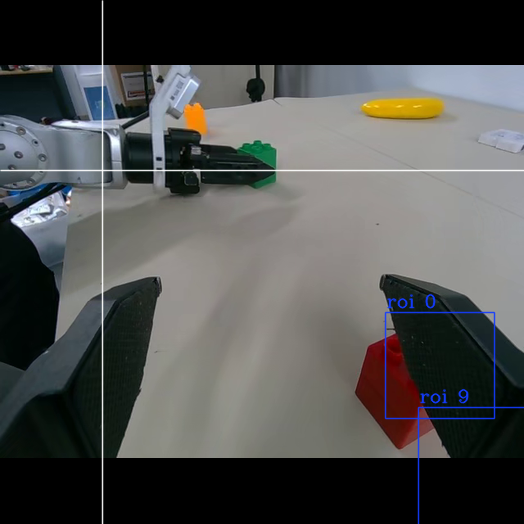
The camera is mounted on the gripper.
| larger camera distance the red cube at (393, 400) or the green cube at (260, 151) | The green cube |
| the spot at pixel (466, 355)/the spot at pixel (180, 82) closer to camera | The spot at pixel (466, 355) |
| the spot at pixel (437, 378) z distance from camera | 7 cm |
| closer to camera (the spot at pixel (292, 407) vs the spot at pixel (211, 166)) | The spot at pixel (292, 407) |
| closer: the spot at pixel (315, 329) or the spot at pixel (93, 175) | The spot at pixel (315, 329) |
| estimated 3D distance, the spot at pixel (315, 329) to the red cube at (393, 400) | 7 cm |
